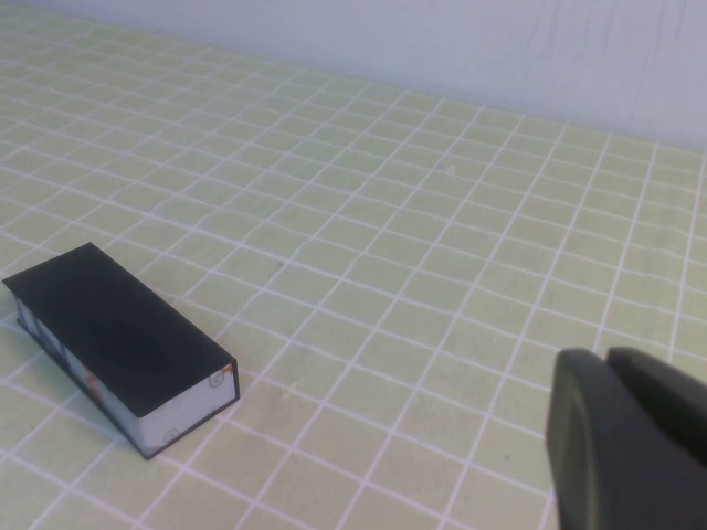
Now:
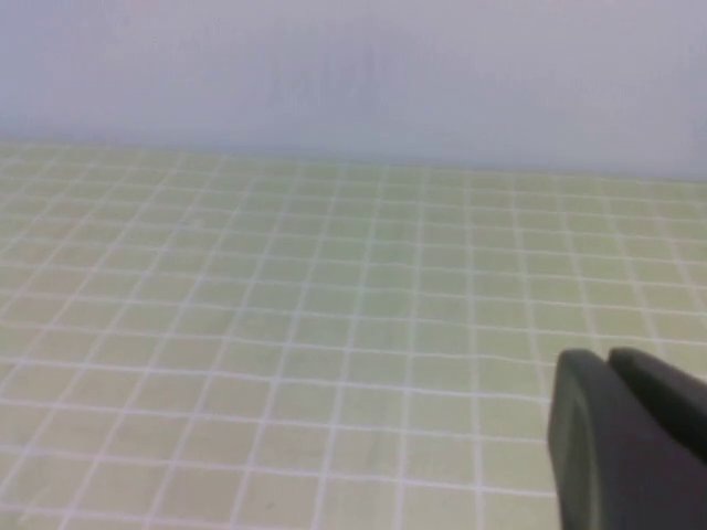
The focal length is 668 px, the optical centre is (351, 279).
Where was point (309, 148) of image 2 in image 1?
[574, 113]
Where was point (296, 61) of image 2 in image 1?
[587, 20]
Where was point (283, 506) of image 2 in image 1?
[520, 457]
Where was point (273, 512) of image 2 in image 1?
[509, 461]
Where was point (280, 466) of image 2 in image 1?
[518, 419]
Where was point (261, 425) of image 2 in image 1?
[502, 375]
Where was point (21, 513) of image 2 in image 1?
[282, 395]
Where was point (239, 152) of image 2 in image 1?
[498, 107]
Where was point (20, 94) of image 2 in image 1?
[306, 20]
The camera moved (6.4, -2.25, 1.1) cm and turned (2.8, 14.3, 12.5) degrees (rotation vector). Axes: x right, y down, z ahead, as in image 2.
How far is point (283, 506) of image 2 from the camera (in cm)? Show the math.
Match in image 1: (520, 457)
Lens distortion: small
Corrected for the turn = (520, 457) rotated by (-2.8, -14.3, -12.5) degrees = (389, 463)
Shift in x = 389 − 283 = 106 px
Pixels from centre = 389 − 351 = 38 px
Depth = (focal length × move right − pixels from centre × move ahead) ÷ shift = (668 × 6.4 − 38 × 1.1) ÷ 106 = (4275.2 − 41.8) ÷ 106 = 4233.4 ÷ 106 = 39.9 cm
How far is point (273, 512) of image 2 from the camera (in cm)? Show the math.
Match in image 1: (509, 461)
Lens distortion: small
Corrected for the turn = (509, 461) rotated by (-2.8, -14.3, -12.5) degrees = (380, 470)
Shift in x = 380 − 273 = 107 px
Pixels from centre = 380 − 351 = 29 px
Depth = (focal length × move right − pixels from centre × move ahead) ÷ shift = (668 × 6.4 − 29 × 1.1) ÷ 107 = (4275.2 − 31.9) ÷ 107 = 4243.3 ÷ 107 = 39.7 cm
